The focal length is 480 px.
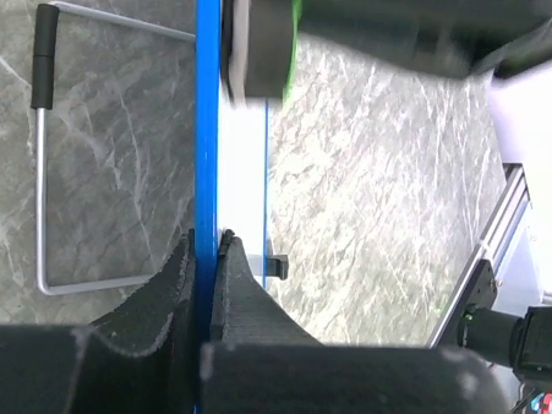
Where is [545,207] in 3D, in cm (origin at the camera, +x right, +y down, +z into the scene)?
(42.8, 0.0, 80.2)

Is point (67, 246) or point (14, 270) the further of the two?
point (67, 246)

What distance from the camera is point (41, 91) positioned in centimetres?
23.2

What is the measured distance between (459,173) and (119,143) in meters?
0.469

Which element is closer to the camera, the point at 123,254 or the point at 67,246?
the point at 67,246

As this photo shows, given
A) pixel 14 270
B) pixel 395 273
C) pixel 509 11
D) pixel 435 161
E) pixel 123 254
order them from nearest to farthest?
pixel 509 11
pixel 14 270
pixel 123 254
pixel 395 273
pixel 435 161

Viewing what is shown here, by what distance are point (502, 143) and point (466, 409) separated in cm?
80.2

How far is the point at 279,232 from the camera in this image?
1.232 ft

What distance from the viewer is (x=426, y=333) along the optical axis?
573 millimetres

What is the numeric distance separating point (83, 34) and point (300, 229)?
0.222 meters

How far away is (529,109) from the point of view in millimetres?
697

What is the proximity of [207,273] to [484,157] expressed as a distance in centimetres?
63.7

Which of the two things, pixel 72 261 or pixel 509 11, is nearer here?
pixel 509 11

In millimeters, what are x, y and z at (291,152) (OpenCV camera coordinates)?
(12, -43, 380)

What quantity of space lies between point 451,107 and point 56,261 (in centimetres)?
49.2

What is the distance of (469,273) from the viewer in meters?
0.650

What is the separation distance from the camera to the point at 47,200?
240 mm

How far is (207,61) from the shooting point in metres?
0.119

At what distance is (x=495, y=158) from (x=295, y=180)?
1.413ft

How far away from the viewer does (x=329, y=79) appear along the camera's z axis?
408mm

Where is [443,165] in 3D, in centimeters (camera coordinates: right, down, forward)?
(19.5, -4.9, 57.8)

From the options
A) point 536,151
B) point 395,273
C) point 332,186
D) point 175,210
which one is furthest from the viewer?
point 536,151

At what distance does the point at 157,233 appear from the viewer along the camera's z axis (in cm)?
29.3
